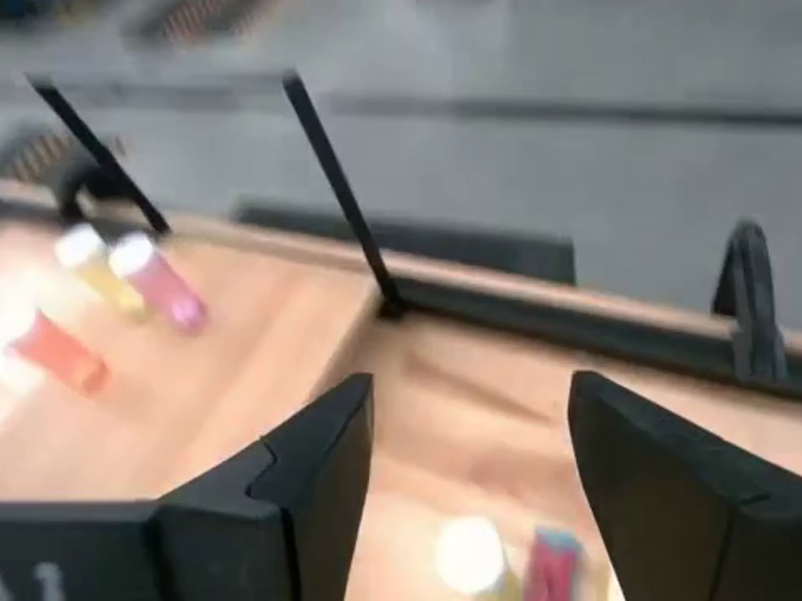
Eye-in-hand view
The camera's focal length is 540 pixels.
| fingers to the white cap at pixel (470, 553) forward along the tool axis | 0.07 m. |
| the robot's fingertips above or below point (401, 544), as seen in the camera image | Above. |
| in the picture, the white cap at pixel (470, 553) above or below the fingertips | Below. |
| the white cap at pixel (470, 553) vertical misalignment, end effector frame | Down by 0.11 m. |
